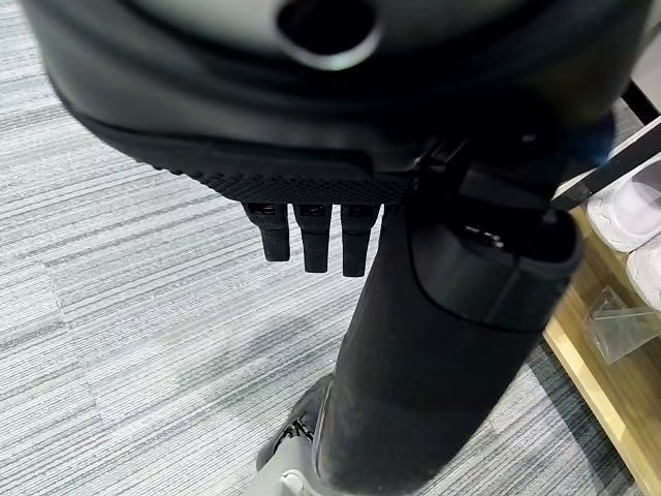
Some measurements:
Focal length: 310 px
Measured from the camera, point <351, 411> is 3 inches away.
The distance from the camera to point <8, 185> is 20 inches.
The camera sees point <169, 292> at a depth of 20 inches.
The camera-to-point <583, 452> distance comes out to 23 inches.
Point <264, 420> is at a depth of 19 inches.
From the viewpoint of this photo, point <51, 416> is 17 inches away.
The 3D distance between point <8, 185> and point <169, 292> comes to 13 inches.
